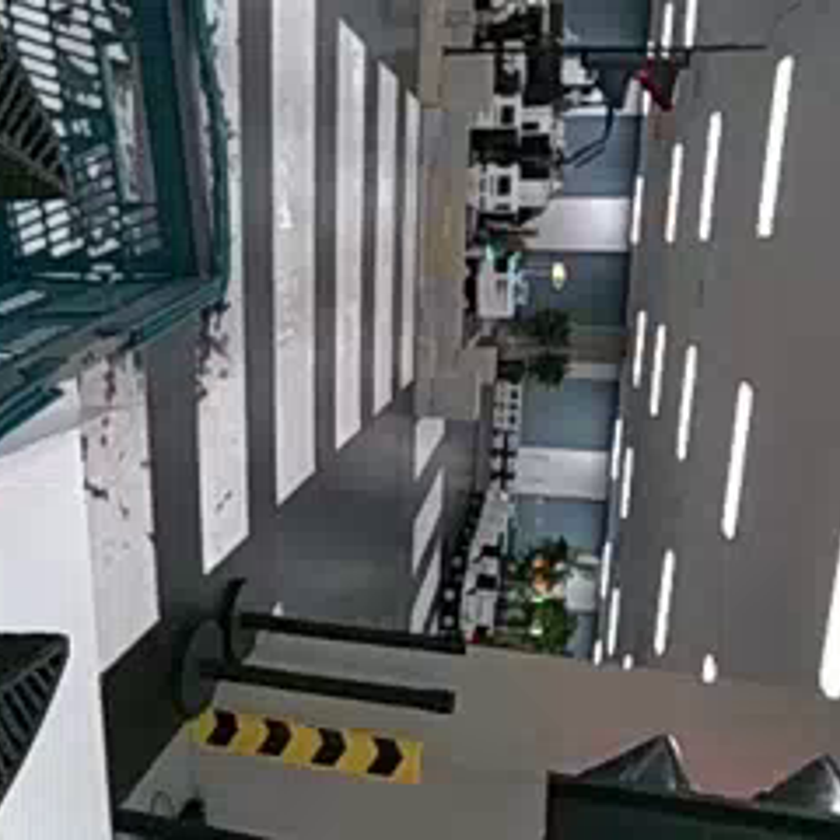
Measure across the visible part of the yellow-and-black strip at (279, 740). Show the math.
Physical size ≈ 77.7 cm
Edges: (194, 726), (418, 763)
Size in pixels = √((418 - 194)² + (763 - 726)²) = 227 px
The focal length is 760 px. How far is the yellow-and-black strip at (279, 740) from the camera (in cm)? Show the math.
Distance = focal length × physical size / size in pixels = 760 × 77.7 / 227 = 260.1 cm
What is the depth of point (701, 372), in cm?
771.6
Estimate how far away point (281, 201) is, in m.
3.130
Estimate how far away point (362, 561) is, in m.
5.095
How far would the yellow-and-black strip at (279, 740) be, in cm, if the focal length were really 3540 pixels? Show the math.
Distance = focal length × physical size / size in pixels = 3540 × 77.7 / 227 = 1211.7 cm
